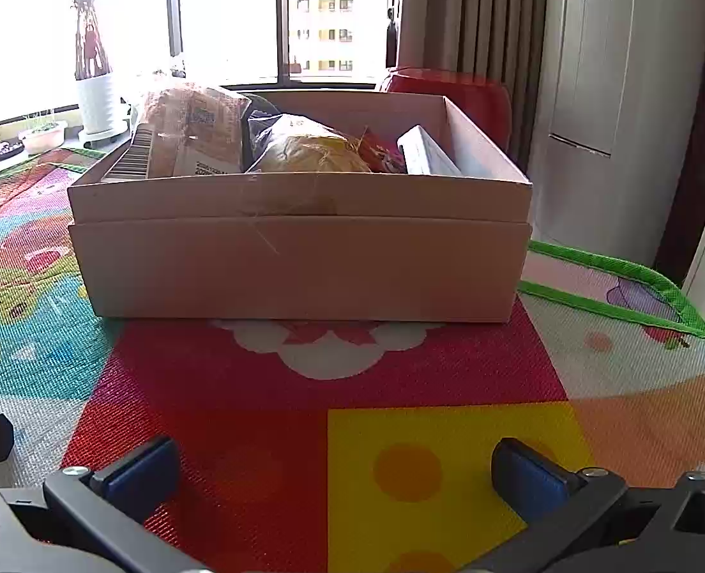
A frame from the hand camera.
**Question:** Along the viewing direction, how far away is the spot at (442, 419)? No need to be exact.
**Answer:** 0.17 metres

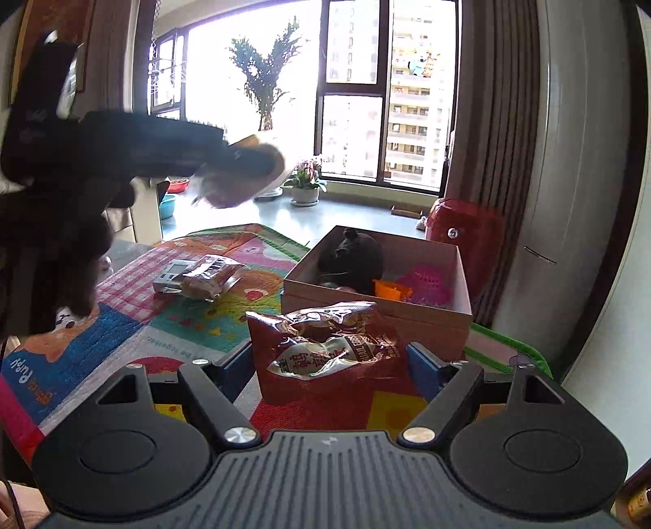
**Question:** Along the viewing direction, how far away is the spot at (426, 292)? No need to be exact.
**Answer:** 0.39 metres

